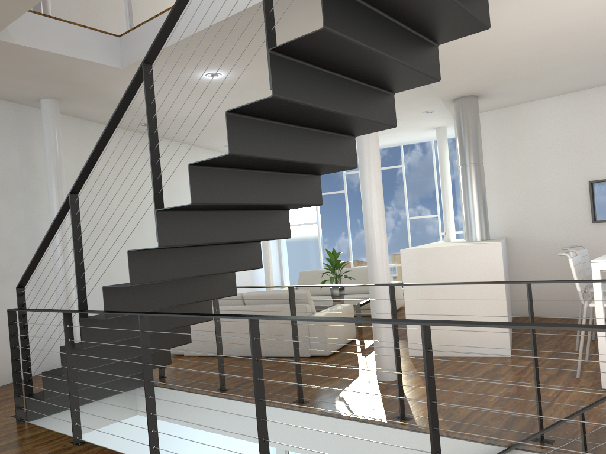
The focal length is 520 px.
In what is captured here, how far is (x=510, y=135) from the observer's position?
5481 mm

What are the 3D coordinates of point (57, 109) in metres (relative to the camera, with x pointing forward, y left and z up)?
(4.63, 2.16, 1.16)

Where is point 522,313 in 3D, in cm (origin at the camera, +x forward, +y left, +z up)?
(549, -230, -76)

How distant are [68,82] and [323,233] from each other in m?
5.50

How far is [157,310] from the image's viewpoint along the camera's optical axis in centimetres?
316

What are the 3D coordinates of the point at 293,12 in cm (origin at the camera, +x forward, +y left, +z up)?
(327, 6, 143)

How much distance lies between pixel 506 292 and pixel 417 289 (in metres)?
0.66

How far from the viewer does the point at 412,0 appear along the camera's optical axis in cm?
194

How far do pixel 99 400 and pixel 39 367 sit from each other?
1.13m

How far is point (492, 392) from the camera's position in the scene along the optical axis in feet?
10.0

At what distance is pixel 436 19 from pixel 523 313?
4133mm

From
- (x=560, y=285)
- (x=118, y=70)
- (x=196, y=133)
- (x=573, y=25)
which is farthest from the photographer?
(x=196, y=133)

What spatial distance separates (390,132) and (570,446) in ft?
18.6

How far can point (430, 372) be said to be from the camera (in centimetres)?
150

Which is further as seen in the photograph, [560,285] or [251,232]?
[560,285]

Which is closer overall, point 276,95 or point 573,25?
point 276,95

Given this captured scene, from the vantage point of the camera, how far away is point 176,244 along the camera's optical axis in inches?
94.8

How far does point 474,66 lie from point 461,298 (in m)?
1.78

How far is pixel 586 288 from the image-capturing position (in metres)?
3.48

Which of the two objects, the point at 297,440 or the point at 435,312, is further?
the point at 435,312

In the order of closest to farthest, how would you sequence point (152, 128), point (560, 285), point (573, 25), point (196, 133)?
point (152, 128), point (573, 25), point (560, 285), point (196, 133)

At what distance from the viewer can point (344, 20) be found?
1819 mm

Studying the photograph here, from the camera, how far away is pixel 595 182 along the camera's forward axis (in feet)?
16.7
